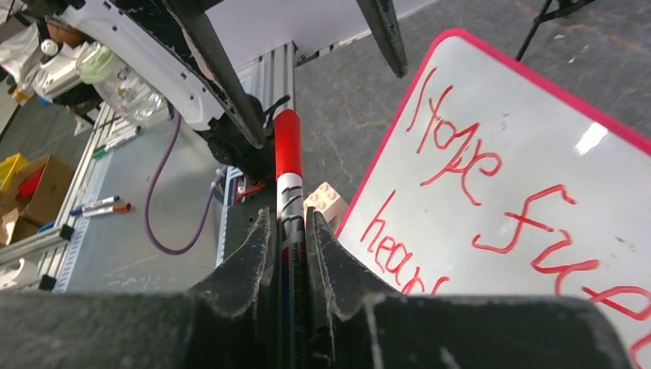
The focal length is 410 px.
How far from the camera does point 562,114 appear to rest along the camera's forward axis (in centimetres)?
24.9

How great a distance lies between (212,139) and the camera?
0.518m

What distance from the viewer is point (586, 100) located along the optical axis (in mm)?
469

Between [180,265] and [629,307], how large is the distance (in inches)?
21.38

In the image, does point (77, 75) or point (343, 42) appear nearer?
point (343, 42)

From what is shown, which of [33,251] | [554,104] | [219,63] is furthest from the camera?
[33,251]

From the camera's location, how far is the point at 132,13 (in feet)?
0.479

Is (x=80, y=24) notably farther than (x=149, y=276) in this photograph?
No

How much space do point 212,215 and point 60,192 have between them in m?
2.532

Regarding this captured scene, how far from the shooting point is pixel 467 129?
12.15 inches

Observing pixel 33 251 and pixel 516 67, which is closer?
pixel 516 67

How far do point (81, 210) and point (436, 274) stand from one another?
76.4 cm

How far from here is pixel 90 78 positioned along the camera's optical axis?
2.680 ft

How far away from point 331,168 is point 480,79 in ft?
1.003

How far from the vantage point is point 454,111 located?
320mm

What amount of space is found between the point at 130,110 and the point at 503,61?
0.834m

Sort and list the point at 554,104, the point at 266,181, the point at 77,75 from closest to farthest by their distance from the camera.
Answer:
the point at 554,104 → the point at 266,181 → the point at 77,75

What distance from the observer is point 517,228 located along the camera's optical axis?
0.272 meters

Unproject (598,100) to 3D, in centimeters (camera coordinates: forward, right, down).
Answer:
(46.2, 29.9, -9.2)

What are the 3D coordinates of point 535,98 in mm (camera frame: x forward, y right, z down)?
(264, 132, -54)

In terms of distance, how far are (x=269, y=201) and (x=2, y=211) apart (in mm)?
2654

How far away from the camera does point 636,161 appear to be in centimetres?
21.7

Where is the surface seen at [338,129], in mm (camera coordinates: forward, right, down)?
(619, 19, -83)
